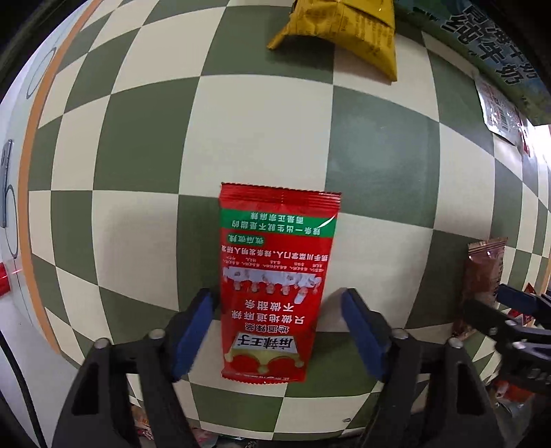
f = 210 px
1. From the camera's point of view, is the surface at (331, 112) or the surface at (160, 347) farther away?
The surface at (331, 112), by depth.
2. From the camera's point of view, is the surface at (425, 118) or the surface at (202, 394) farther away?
The surface at (202, 394), by depth.
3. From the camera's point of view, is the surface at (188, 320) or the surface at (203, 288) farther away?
The surface at (203, 288), by depth.
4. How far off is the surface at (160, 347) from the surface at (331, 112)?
About 5.4 in apart.
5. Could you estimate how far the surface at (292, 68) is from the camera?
It's roughly 3.7 in from the lens.
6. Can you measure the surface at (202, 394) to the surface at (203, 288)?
4.1 in
